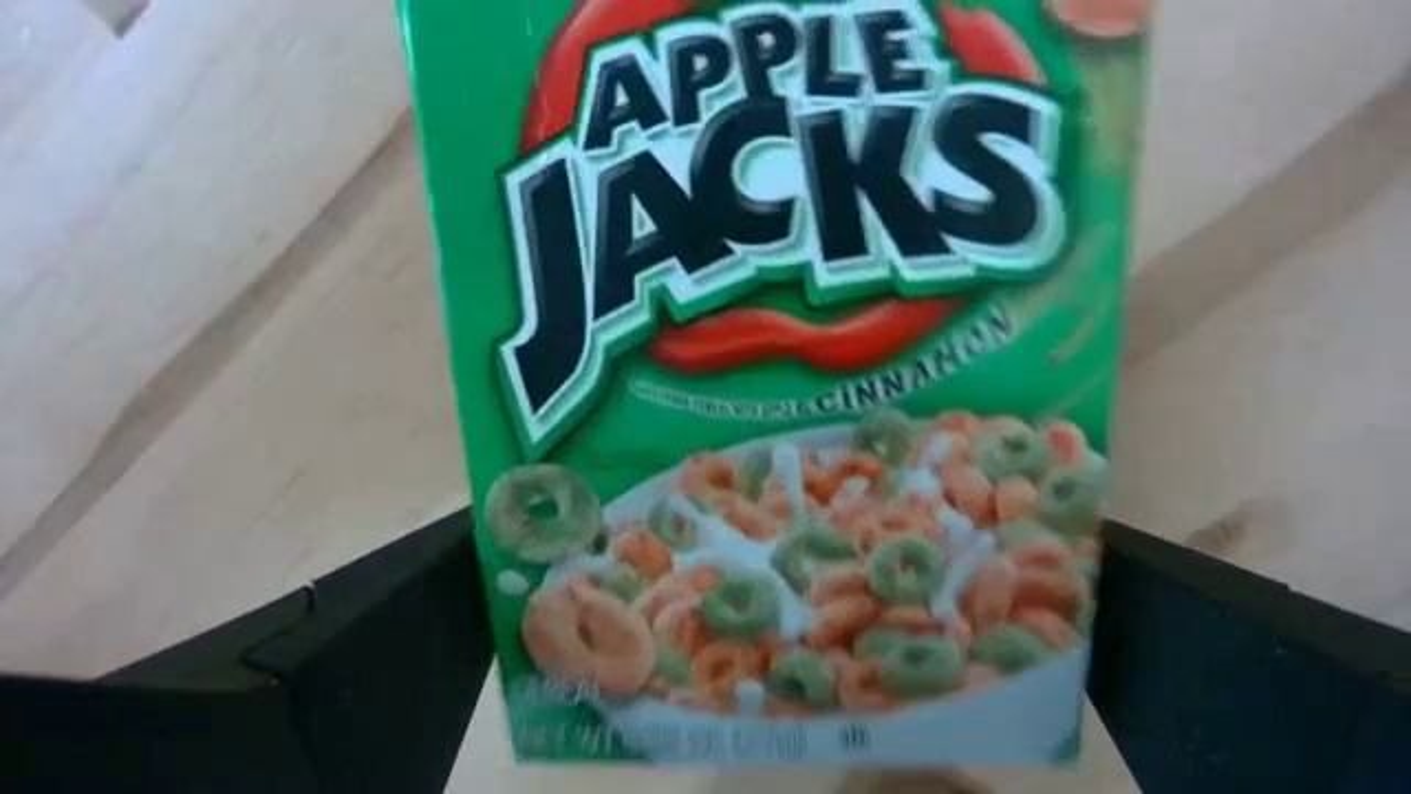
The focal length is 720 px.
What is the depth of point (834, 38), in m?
0.068
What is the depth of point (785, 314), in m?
0.075
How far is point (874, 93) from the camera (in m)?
0.069
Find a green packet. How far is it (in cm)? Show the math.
Location: (781, 199)
Opposite edges: (457, 383), (1112, 383)
Apparent size = 1112 - 457 = 655 px
Actual size ≈ 7.1 cm
Depth = focal length × actual size / apparent size = 720 × 7.1 / 655 = 7.8 cm
